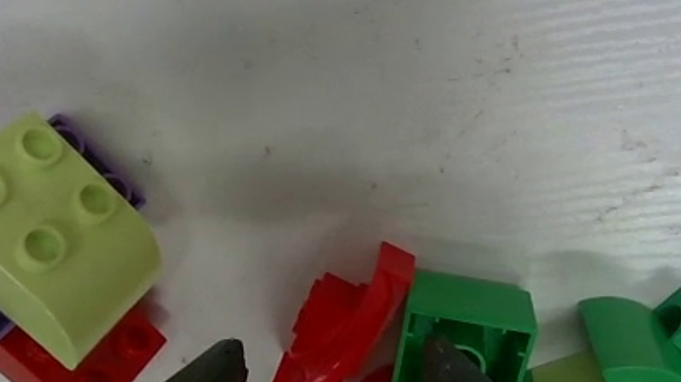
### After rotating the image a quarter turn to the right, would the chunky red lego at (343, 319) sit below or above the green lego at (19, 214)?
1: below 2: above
1

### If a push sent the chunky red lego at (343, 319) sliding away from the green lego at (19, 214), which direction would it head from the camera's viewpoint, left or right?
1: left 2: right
2

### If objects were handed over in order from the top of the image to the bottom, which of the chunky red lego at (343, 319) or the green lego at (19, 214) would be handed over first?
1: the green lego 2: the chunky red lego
1

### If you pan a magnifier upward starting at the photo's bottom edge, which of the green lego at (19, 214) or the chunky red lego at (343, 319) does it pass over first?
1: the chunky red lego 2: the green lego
1

